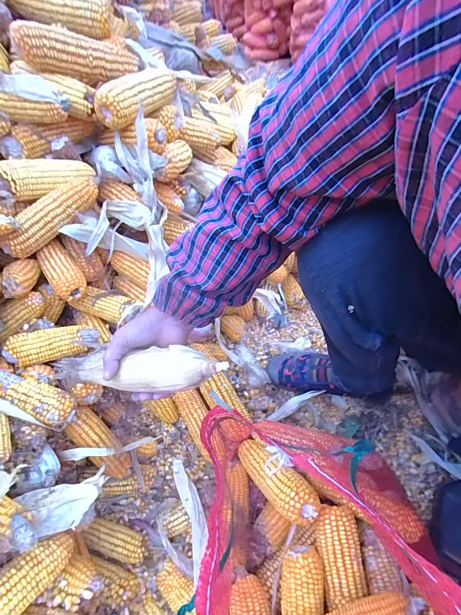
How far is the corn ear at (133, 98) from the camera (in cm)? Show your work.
Endpoints: (96, 116), (174, 73)
Actual size ~ 14.3 cm
Size in pixels = sqrt((174 - 96)**2 + (116 - 73)**2) = 89 px
Focal length ~ 310 px
Distance = focal length * actual size / size in pixels = 310 * 14.3 / 89 = 49.8 cm
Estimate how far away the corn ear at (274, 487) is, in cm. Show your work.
Endpoints: (240, 444), (316, 519)
Actual size ~ 16.6 cm
Size in pixels = sqrt((316 - 240)**2 + (519 - 444)**2) = 107 px
Distance = focal length * actual size / size in pixels = 310 * 16.6 / 107 = 48.1 cm
